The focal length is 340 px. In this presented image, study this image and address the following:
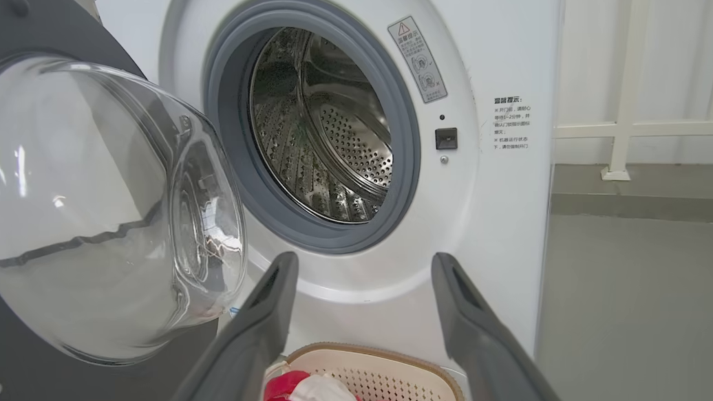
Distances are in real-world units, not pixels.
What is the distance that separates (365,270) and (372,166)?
13.76 inches

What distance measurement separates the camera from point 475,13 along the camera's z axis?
0.282 metres

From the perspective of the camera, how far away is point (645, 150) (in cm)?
105.8

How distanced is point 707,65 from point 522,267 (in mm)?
1011

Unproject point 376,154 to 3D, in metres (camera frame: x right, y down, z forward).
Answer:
(0.045, -0.106, 0.779)

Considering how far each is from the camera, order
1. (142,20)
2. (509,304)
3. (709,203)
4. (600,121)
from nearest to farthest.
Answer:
(509,304)
(142,20)
(709,203)
(600,121)

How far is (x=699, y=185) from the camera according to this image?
927 millimetres

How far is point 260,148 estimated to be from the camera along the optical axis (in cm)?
59.5

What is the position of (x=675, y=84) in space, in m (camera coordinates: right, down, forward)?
(0.893, -0.326, 0.917)

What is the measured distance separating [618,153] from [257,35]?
3.496ft

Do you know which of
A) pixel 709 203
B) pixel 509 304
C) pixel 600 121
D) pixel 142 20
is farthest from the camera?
pixel 600 121

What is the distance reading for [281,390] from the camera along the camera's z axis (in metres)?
0.427

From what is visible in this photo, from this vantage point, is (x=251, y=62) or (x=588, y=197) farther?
(x=588, y=197)

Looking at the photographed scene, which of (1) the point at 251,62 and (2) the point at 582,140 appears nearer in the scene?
(1) the point at 251,62

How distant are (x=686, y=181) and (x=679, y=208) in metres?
0.114

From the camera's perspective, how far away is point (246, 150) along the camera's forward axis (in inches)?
22.18

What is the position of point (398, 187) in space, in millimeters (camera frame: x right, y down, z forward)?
(50, -15, 405)

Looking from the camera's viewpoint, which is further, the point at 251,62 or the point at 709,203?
the point at 709,203

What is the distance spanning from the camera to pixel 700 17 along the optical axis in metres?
0.833

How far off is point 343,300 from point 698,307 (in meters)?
0.719

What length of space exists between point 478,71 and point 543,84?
2.13 inches

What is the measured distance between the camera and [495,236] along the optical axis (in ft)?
1.185

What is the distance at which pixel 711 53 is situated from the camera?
850 mm
